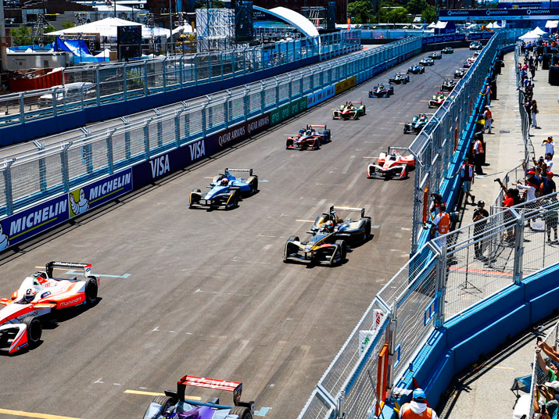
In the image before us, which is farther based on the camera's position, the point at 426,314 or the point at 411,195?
the point at 411,195

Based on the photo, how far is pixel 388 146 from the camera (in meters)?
36.2

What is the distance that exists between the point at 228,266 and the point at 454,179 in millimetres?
9219

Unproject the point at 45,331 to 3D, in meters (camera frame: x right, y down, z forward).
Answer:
(-4.35, 2.26, 15.57)

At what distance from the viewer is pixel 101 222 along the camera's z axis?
2380 cm

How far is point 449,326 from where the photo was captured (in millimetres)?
14031

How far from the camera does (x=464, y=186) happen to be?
2718 centimetres

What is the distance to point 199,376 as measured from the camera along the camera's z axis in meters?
13.5

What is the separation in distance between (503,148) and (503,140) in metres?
2.82

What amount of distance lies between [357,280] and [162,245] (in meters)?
5.49

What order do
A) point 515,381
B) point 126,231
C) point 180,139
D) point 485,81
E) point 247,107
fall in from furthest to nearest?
point 485,81
point 247,107
point 180,139
point 126,231
point 515,381

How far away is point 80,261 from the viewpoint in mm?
20002

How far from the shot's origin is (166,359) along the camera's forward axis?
46.3 ft

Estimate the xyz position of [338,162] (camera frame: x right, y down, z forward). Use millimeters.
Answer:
(2331, -1824, 33279)

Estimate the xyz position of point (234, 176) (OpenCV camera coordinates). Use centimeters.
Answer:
(-157, -116, 2963)

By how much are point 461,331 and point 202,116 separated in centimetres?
2144

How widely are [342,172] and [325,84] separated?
27.4 meters

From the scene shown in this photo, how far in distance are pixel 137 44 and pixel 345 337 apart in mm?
55963

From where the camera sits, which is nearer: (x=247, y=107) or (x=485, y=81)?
(x=247, y=107)

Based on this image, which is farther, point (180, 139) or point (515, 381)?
point (180, 139)

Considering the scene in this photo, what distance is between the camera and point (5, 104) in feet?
118

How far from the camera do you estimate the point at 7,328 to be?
1460 cm

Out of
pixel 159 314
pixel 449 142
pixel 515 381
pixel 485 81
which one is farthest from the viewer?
pixel 485 81
